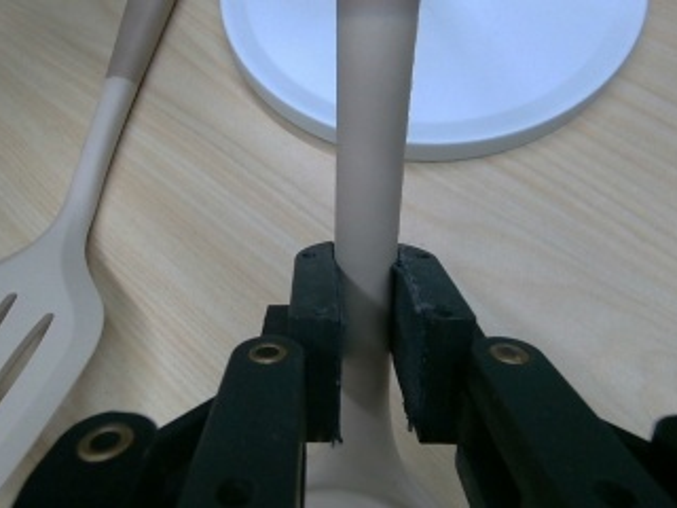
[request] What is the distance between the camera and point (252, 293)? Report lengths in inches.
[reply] 7.4 in
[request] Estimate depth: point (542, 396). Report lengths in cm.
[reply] 6.2 cm
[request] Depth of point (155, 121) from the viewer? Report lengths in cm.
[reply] 22.0 cm
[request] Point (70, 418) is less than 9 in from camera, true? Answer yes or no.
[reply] yes
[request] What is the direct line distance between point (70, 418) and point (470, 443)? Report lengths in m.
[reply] 0.164 m
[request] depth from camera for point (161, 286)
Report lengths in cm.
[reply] 19.1 cm
